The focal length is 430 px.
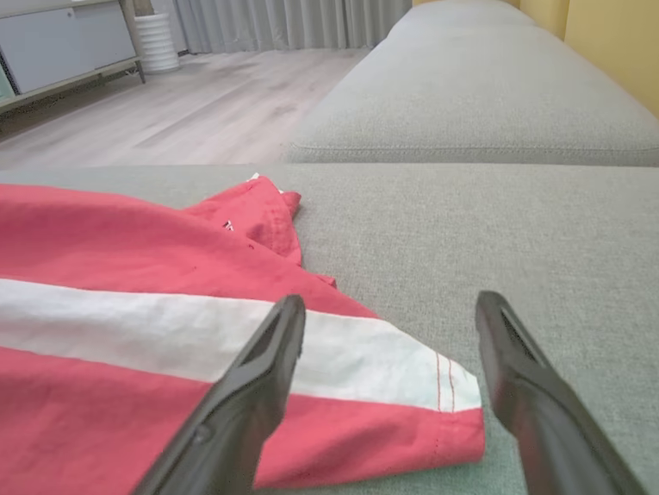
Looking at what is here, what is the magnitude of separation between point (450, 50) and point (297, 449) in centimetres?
97.3

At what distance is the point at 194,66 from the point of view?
3357 millimetres

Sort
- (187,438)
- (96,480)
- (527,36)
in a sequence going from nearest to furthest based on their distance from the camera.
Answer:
(187,438) → (96,480) → (527,36)

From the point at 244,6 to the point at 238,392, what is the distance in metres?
4.076

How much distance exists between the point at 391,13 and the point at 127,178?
11.297 feet

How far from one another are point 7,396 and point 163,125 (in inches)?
81.79

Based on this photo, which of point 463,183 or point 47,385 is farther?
point 463,183

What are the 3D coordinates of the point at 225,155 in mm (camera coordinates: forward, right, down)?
(1624, -372, -331)

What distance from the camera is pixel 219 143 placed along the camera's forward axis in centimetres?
173.8

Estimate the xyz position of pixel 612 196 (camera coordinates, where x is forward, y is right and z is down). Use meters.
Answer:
(0.304, 0.218, -0.040)

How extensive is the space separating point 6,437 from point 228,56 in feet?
12.651

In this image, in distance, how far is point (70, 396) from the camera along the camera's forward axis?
6.47 inches

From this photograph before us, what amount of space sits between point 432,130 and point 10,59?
2306 millimetres

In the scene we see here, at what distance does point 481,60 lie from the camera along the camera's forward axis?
833 millimetres

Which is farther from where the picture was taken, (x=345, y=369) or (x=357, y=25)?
(x=357, y=25)

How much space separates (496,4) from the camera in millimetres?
1944

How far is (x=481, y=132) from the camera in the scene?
0.544m

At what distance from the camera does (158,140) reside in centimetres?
185.0

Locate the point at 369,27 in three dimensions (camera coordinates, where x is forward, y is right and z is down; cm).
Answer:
(343.2, 32.1, -174.1)

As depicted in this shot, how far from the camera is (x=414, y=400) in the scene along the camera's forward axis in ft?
0.523

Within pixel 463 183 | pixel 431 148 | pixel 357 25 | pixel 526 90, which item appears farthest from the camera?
pixel 357 25

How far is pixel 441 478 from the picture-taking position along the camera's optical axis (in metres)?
0.145

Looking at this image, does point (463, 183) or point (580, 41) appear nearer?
point (463, 183)
